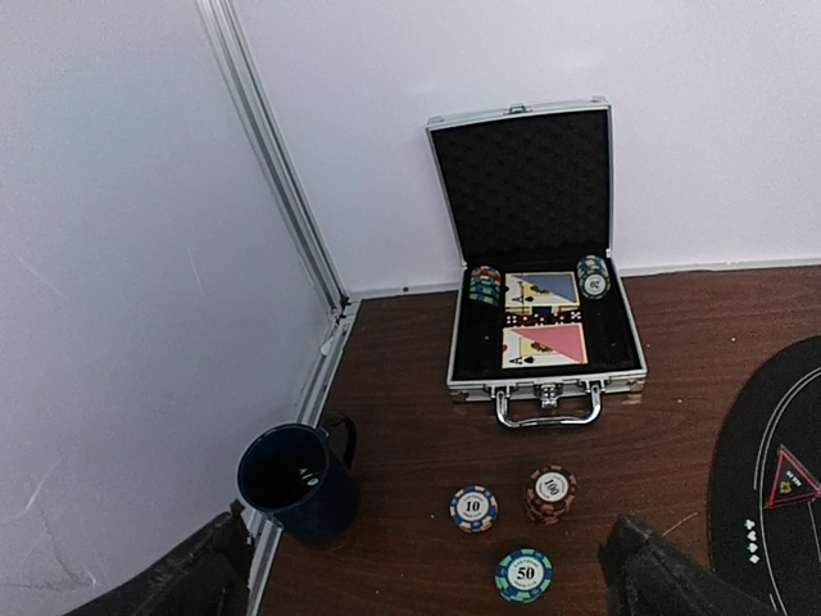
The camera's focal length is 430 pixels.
| jaw tip to the navy mug distance | 13.4 inches |
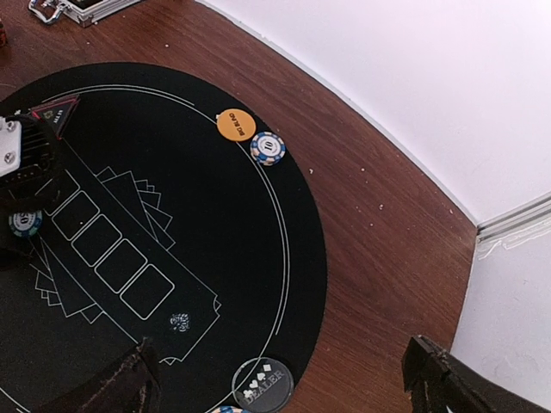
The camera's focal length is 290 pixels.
| jaw tip to the chip at pixel [269, 150] distance | 10.5 inches |
